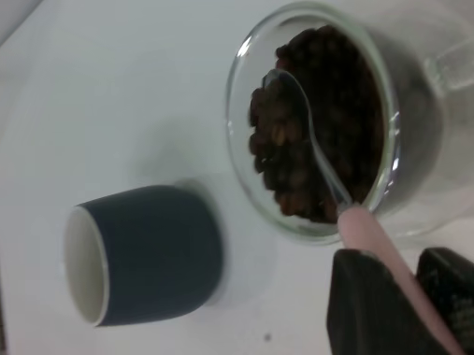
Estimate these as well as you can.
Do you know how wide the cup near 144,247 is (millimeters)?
112 millimeters

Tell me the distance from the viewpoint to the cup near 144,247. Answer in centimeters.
35.3 centimeters

